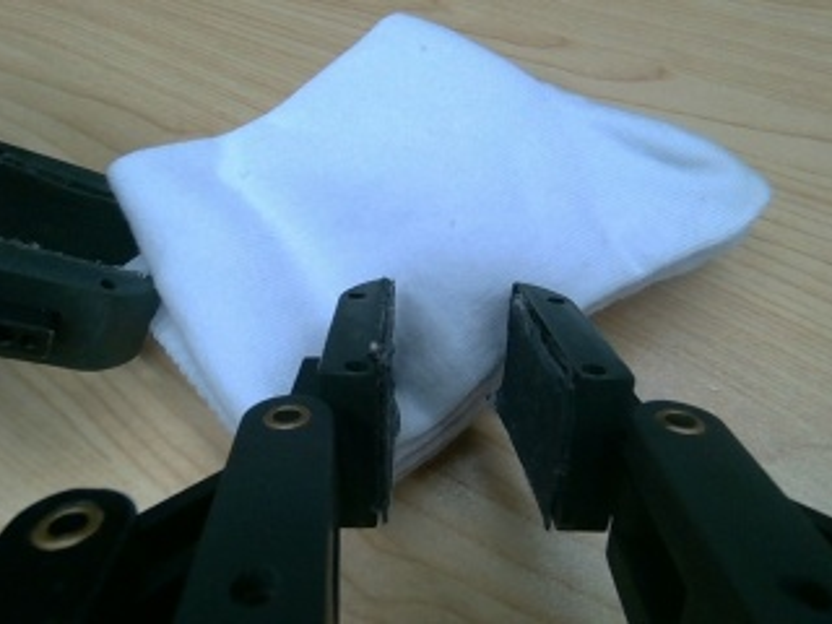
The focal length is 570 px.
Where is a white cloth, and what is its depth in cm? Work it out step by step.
Position in the image: (435, 175)
Edge pixels: (184, 370), (573, 97)
Size in the image = sqrt((573 - 184)**2 + (370 - 97)**2) = 475 px
True size ~ 9.5 cm
Depth = focal length * true size / size in the image = 570 * 9.5 / 475 = 11.4 cm
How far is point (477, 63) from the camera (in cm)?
11.4
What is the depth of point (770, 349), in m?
0.125
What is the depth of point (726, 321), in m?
0.130
